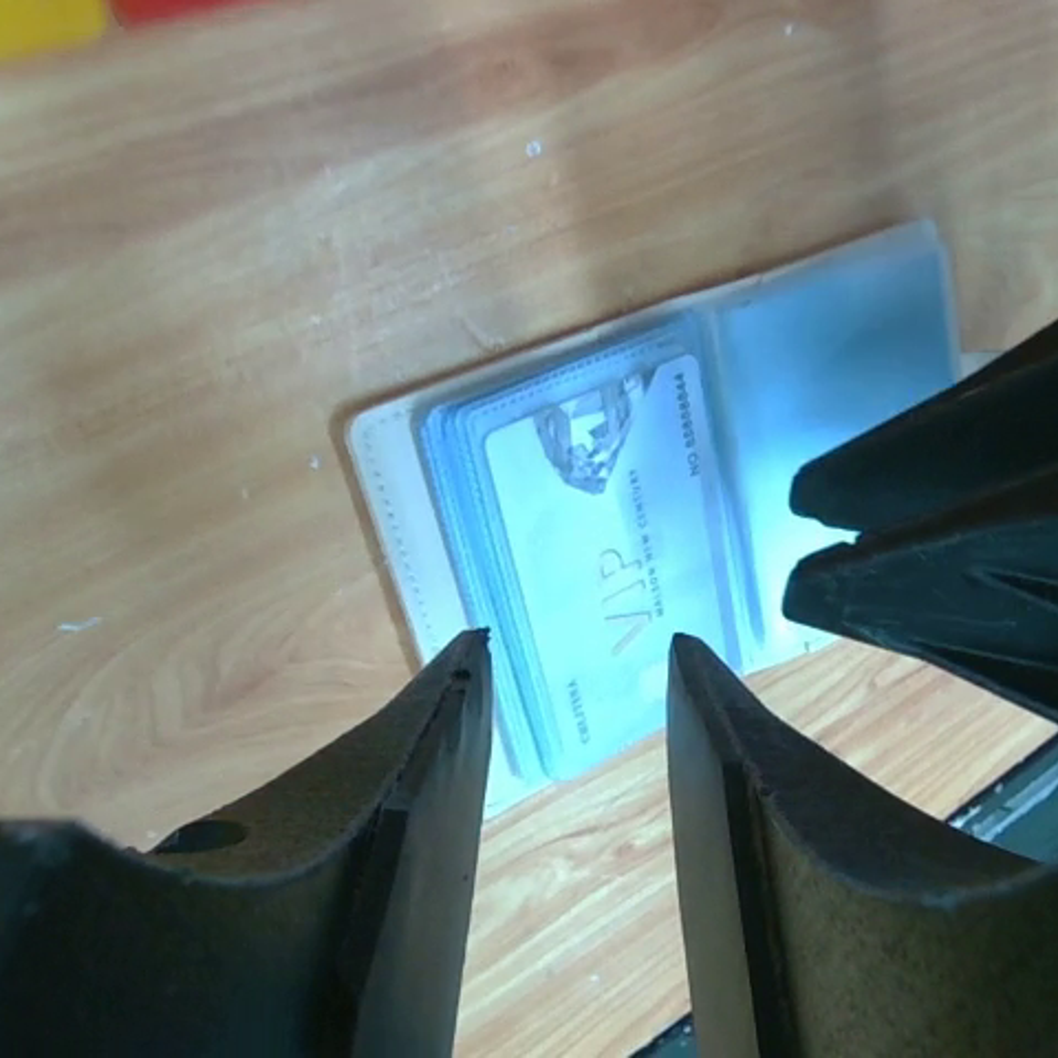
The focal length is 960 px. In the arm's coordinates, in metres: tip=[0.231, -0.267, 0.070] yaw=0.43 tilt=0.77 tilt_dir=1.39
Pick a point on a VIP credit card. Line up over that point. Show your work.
VIP credit card: at (605, 463)
Going straight down, the gripper lands at: (442, 552)
Gap right in the image ≈ 0.036 m
Gap up in the image ≈ 0.016 m
Image right, in the arm's axes = (cos(yaw), sin(yaw)) = (cos(0.43), sin(0.43)) = (0.909, 0.417)
Image up, in the arm's axes = (-sin(yaw), cos(yaw)) = (-0.417, 0.909)
Move = gap right · image right + gap up · image up = 0.036 · (0.909, 0.417) + 0.016 · (-0.417, 0.909) = (0.026, 0.030) m
Target = tip + move = (0.231, -0.267) + (0.026, 0.030) = (0.257, -0.237) m
Length of the move = √(0.026² + 0.030²) = 0.040 m
Already lined up (within 0.02 m)? 0.040 ≥ 0.02, so no
